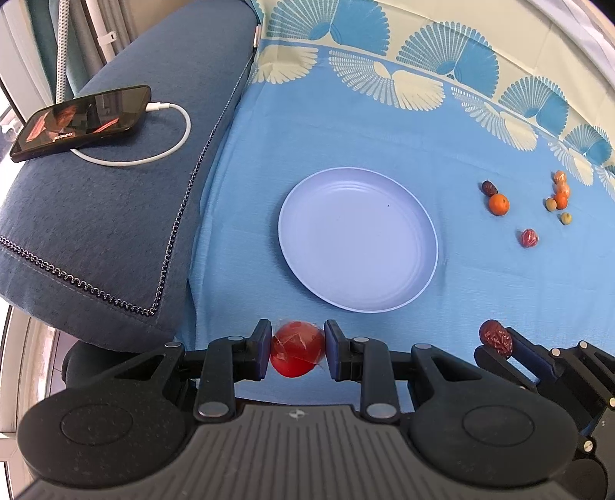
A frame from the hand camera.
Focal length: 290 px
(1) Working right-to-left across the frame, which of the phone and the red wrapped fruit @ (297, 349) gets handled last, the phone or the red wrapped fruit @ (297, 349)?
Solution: The phone.
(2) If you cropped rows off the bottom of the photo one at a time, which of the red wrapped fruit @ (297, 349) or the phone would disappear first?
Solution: The red wrapped fruit.
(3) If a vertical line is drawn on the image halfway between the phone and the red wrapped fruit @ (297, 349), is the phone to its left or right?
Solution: Left.
